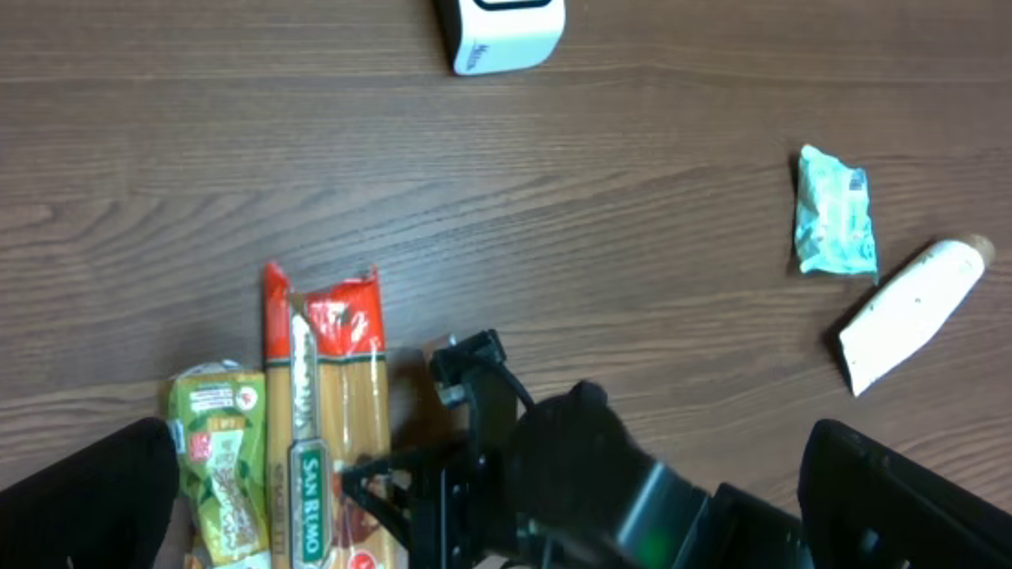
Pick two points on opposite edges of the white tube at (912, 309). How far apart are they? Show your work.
Physical span: about 6.2 cm
Opposite edges: (887, 284), (934, 331)
Span in pixels = sqrt((934 - 887)^2 + (331 - 284)^2) = 66 px
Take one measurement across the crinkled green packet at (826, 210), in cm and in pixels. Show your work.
Physical span: about 7.0 cm
Opposite edges: (796, 209), (867, 213)
Span in pixels = sqrt((867 - 796)^2 + (213 - 209)^2) = 71 px
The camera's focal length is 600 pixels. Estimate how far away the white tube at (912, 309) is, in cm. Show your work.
Depth = focal length * physical span / span in pixels = 600 * 6.2 / 66 = 56.4 cm
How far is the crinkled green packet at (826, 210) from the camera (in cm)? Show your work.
Depth = focal length * physical span / span in pixels = 600 * 7.0 / 71 = 59.2 cm
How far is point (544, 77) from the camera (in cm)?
52.7
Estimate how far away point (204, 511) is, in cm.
33.7
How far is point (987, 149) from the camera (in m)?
0.69
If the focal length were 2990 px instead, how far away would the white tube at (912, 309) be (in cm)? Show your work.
Depth = focal length * physical span / span in pixels = 2990 * 6.2 / 66 = 280.9 cm
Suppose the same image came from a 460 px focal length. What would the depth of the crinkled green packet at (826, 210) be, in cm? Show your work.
Depth = focal length * physical span / span in pixels = 460 * 7.0 / 71 = 45.4 cm
